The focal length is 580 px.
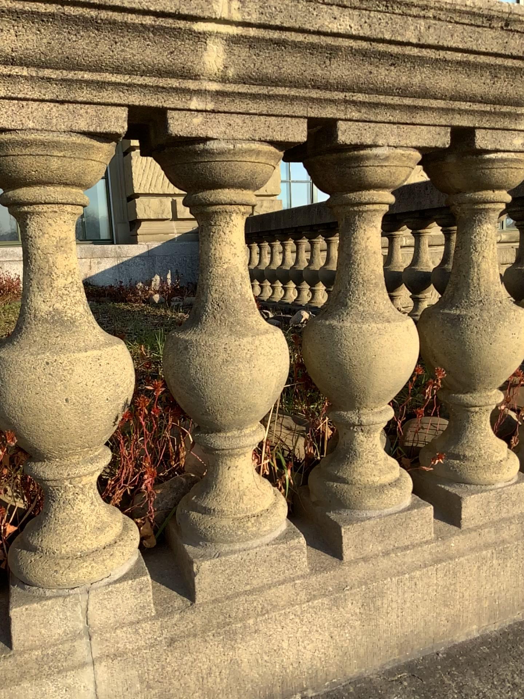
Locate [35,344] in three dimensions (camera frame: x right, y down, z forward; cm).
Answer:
(-30, 0, 77)

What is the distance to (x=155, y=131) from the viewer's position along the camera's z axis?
787 millimetres

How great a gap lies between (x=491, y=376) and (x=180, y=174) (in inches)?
26.2

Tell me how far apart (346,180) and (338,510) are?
21.9 inches

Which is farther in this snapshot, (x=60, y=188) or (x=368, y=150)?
(x=368, y=150)

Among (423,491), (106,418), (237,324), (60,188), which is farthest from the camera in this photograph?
(423,491)

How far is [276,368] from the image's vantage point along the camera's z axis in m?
0.88

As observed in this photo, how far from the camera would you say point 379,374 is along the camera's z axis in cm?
96

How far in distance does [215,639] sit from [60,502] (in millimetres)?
309

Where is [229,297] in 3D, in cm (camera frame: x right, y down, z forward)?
(-5, -7, 88)

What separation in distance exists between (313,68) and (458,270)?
0.49 meters

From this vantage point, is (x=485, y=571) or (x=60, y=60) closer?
(x=60, y=60)

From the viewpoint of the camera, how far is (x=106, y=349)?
2.61 ft

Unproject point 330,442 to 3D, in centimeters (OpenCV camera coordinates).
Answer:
(13, 19, 109)

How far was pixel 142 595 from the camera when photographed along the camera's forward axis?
84 centimetres

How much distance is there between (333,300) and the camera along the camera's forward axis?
3.28 ft

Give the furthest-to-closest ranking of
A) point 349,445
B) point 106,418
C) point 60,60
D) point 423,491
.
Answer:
point 423,491
point 349,445
point 106,418
point 60,60

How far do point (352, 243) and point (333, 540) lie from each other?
519 millimetres

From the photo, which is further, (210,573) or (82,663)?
(210,573)

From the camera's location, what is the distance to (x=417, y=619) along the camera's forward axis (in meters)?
1.02

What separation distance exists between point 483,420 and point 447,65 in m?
0.64

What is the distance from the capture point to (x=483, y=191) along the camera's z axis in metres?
1.03

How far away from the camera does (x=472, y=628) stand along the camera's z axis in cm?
108
